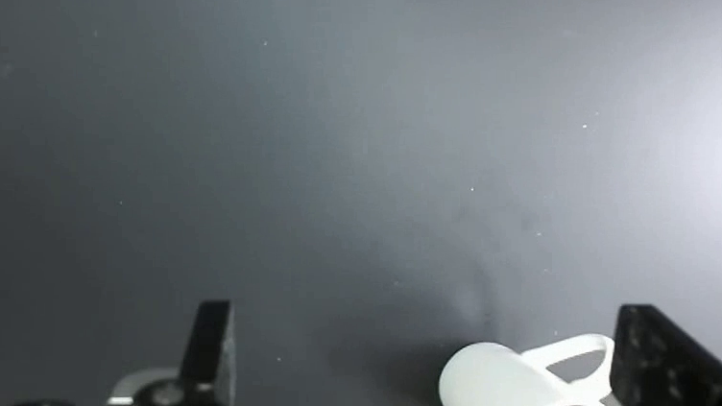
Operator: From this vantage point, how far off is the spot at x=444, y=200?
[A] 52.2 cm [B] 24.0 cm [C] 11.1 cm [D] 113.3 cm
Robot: A
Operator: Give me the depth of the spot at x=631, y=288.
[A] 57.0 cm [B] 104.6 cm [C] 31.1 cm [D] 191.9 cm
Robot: A
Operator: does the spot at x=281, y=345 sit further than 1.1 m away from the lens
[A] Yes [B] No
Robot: B
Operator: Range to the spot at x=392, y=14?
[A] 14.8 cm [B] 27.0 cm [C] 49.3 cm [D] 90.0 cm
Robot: C
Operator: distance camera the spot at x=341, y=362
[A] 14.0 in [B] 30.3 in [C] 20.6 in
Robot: C
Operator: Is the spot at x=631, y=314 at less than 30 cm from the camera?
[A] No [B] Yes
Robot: B
